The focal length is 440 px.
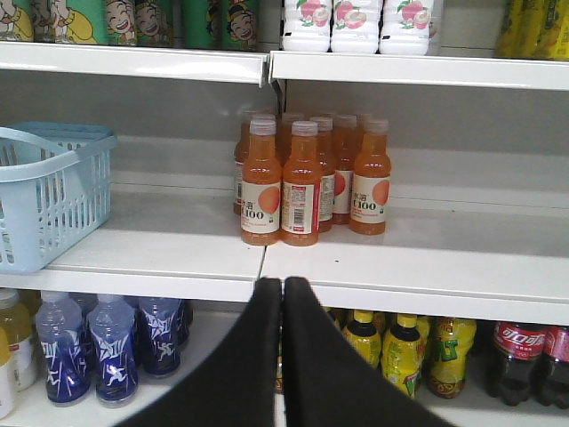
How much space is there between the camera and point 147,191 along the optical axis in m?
0.94

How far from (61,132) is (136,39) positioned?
9.59 inches

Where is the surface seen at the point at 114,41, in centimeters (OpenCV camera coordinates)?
(-23.1, -21.9, 61.3)

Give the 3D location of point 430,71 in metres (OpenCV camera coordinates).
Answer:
(0.167, -0.144, 0.495)

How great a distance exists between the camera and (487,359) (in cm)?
87.9

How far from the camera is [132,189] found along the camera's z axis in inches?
37.15

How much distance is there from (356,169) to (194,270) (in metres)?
0.32

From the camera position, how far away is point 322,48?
587mm

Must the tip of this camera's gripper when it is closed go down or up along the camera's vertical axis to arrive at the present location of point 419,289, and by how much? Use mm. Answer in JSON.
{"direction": "down", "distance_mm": 92}

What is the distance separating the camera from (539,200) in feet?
2.92

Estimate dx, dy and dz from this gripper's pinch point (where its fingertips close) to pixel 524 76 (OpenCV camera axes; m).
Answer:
(0.268, -0.167, 0.369)

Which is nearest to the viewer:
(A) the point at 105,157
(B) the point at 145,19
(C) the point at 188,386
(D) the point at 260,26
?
(C) the point at 188,386

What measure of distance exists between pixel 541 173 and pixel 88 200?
2.759 ft

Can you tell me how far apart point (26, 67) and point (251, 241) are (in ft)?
1.27

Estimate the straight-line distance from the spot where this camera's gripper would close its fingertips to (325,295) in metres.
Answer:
0.50

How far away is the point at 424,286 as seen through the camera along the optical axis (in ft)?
1.98

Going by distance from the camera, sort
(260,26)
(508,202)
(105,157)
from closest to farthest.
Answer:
(105,157), (260,26), (508,202)

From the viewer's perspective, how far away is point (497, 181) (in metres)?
0.89

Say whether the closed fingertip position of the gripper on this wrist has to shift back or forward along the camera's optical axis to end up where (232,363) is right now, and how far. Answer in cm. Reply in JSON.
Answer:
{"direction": "back", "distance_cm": 4.5}

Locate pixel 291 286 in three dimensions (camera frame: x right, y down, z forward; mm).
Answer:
(2, 22, 110)

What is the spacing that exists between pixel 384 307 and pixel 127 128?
0.63 m

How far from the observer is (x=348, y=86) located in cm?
85.1

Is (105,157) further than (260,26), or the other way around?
(260,26)

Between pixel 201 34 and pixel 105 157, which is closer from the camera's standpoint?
pixel 105 157

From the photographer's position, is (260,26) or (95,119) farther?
(95,119)

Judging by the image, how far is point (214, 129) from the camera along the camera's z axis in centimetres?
90.1

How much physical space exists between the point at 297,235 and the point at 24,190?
1.260 ft
